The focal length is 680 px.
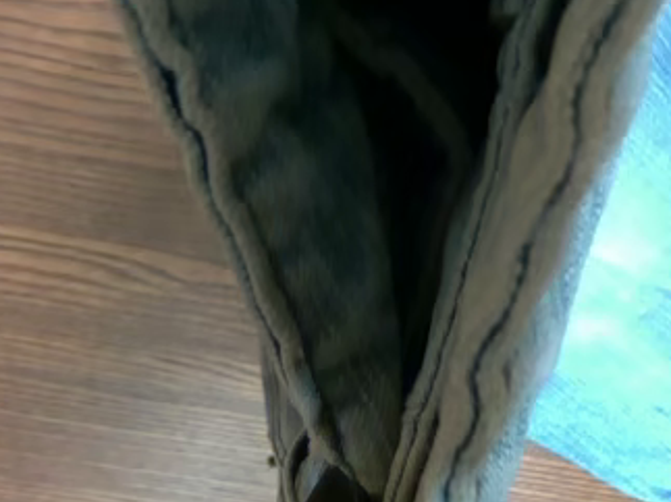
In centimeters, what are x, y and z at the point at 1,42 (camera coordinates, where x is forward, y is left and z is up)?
(32.5, 15.3, 9.6)

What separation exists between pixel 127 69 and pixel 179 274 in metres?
0.101

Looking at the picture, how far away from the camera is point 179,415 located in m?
0.363

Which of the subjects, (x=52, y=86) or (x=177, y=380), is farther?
(x=177, y=380)

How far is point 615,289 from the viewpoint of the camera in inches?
12.40

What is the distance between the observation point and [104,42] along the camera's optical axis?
32.3cm

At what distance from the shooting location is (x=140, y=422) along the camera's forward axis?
36.4cm

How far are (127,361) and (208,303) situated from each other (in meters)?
0.052

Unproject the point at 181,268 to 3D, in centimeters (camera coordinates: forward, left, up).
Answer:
(34.5, 7.5, -0.9)

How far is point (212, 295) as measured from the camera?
0.348 metres

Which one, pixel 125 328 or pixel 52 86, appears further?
pixel 125 328

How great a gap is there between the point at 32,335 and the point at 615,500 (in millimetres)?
326

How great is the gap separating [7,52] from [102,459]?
0.683ft

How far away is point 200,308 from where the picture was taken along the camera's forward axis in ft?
1.146

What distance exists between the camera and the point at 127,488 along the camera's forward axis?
1.223ft

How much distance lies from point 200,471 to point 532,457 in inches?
7.09

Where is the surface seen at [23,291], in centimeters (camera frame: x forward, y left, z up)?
(35.1, 15.3, -2.0)

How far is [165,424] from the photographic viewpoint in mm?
364

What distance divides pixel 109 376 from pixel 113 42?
0.166 metres

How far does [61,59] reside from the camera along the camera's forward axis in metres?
0.325

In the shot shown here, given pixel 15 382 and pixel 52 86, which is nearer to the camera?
pixel 52 86
